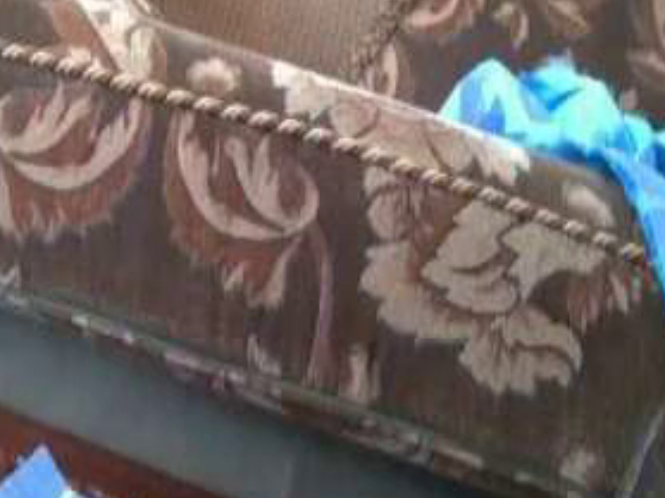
In camera coordinates, the surface at (3,41) has a depth of 64.5 cm.
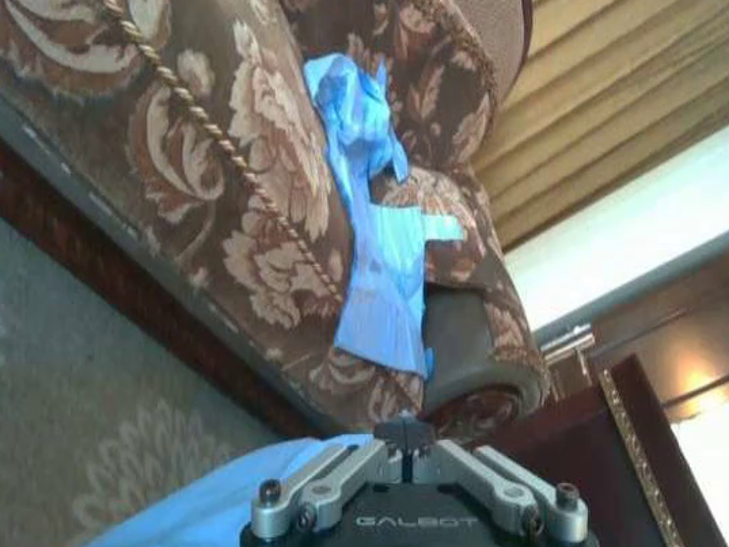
In camera coordinates, the surface at (238,406) has a depth of 113.4 cm.
